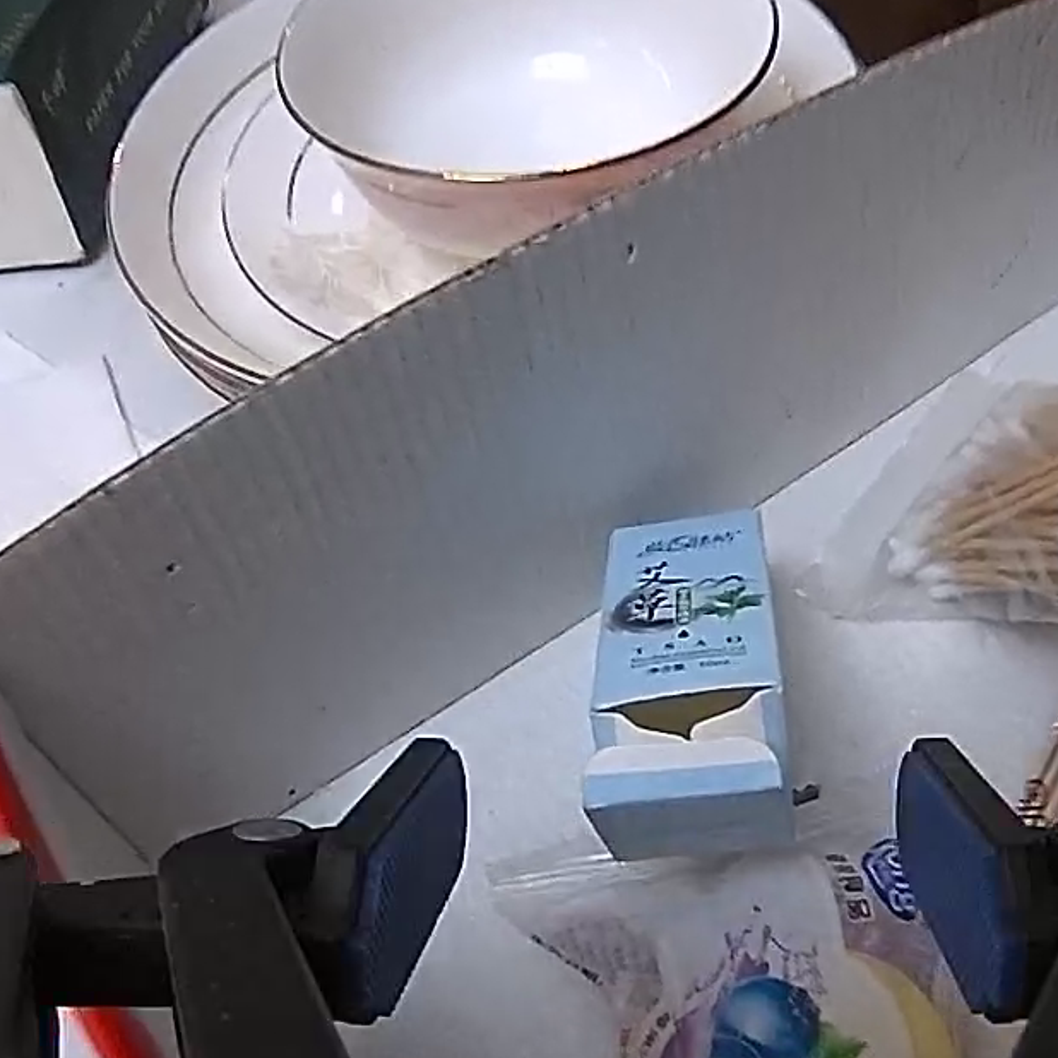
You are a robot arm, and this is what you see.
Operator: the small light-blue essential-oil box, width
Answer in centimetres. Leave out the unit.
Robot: 3
